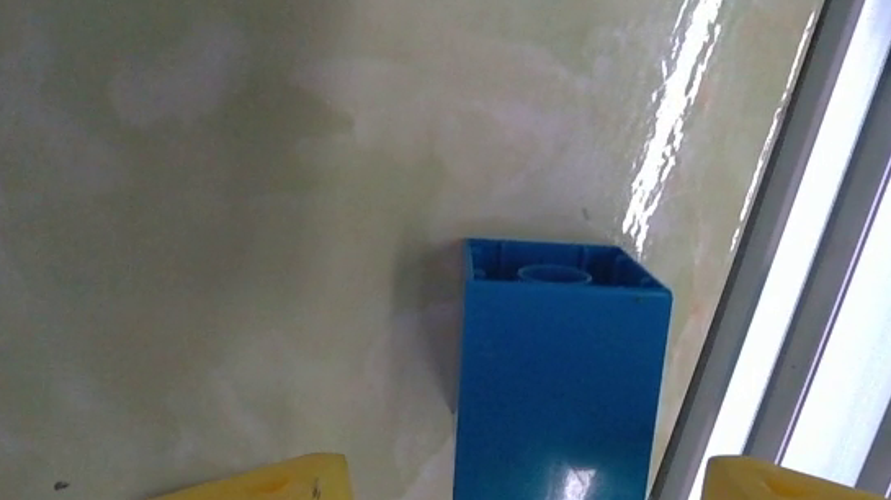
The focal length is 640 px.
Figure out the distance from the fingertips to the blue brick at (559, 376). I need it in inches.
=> 0.5 in
